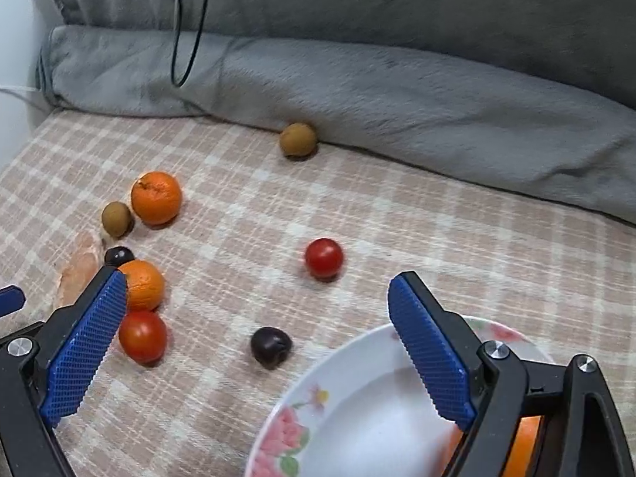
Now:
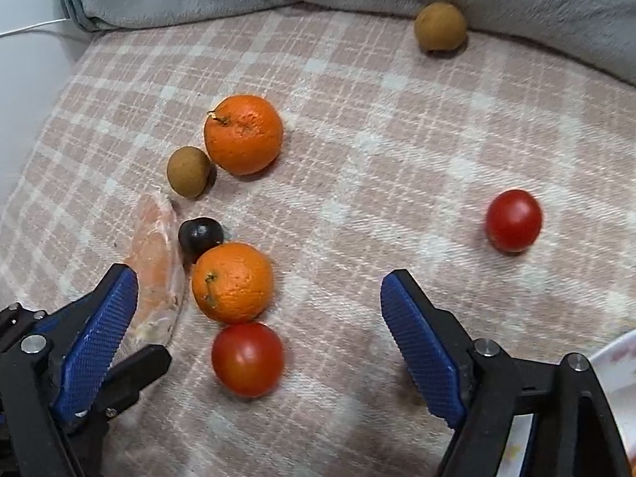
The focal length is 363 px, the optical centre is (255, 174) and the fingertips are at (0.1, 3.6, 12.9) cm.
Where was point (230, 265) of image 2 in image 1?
[137, 270]
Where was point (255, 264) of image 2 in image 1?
[154, 273]
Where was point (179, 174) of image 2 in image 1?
[110, 217]
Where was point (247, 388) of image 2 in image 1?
[142, 354]
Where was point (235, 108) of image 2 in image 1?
[153, 179]
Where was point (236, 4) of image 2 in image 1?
[166, 109]
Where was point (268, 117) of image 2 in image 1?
[174, 187]
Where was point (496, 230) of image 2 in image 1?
[310, 265]
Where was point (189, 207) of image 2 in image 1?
[113, 243]
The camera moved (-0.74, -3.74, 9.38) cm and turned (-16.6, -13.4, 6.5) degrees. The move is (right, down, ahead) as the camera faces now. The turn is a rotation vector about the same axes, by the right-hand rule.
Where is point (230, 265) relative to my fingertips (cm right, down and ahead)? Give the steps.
In image 1: (137, 270)
Lens distortion: too large to triangulate
Depth by eye: about 14.6 cm
Right of the camera = (x - centre x) * depth / focal length = (230 - 255) * 14.6 / 363 = -1.0 cm
Down from the camera = (y - centre y) * depth / focal length = (265 - 174) * 14.6 / 363 = 3.7 cm
Offset = (right, down, depth) - fingertips = (-1.0, 3.7, 14.6) - (0.1, 3.6, 12.9) = (-1.1, 0.1, 1.7) cm
Is that point where the fingertips would close? no
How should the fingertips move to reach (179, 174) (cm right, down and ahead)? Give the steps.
In image 1: (110, 217)
Lens distortion: too large to triangulate
Depth by eye: about 19.3 cm
Right of the camera = (x - centre x) * depth / focal length = (179 - 255) * 19.3 / 363 = -4.0 cm
Down from the camera = (y - centre y) * depth / focal length = (174 - 174) * 19.3 / 363 = 0.0 cm
Offset = (right, down, depth) - fingertips = (-4.0, 0.0, 19.3) - (0.1, 3.6, 12.9) = (-4.1, -3.6, 6.4) cm
Is that point where the fingertips would close? no
